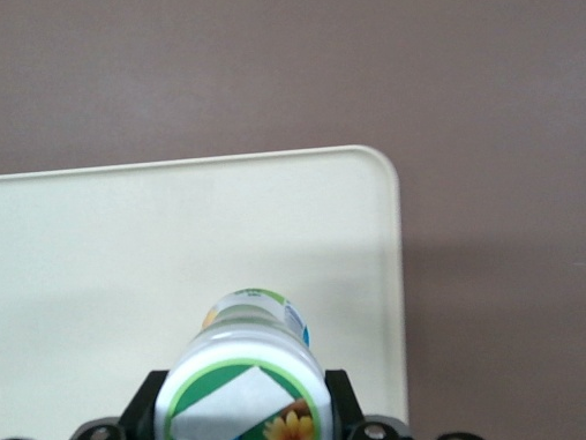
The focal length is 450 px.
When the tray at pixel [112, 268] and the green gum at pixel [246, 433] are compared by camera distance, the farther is the tray.
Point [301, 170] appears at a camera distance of 365 mm.
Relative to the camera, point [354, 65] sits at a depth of 359 mm.
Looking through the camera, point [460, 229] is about 375 mm away.
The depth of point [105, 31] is 352 mm.
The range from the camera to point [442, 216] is 373 mm.
